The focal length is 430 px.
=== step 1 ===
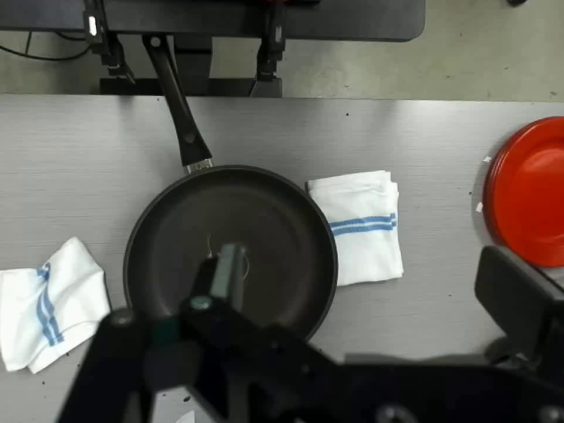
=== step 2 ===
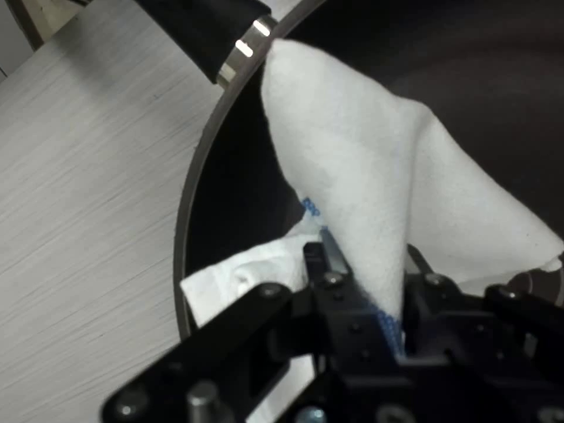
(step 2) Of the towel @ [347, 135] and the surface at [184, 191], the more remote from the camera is the surface at [184, 191].
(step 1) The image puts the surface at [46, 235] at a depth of six hundred twenty-three millimetres.
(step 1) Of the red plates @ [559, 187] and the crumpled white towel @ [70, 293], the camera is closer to the crumpled white towel.
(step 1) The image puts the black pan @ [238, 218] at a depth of six hundred sixty-six millimetres.
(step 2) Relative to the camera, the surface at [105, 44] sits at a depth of two hundred seventy-four millimetres.
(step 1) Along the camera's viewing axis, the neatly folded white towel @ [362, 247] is six hundred ninety-five millimetres out.
